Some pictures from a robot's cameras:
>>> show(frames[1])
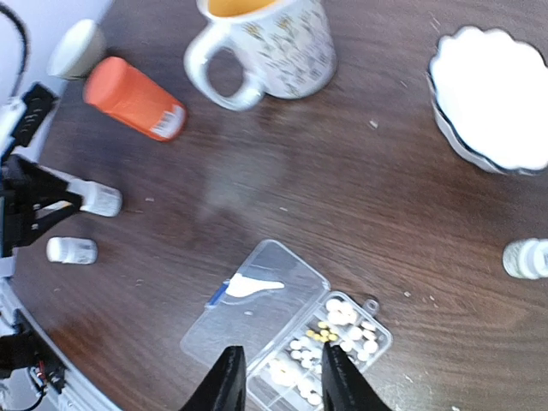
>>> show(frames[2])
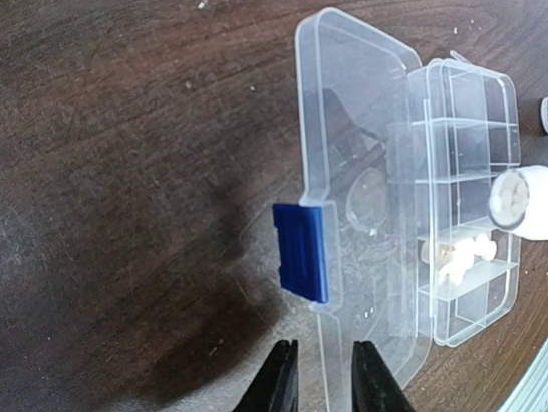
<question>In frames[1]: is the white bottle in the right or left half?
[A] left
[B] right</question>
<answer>A</answer>
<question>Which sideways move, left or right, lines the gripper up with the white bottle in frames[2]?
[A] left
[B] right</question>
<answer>B</answer>
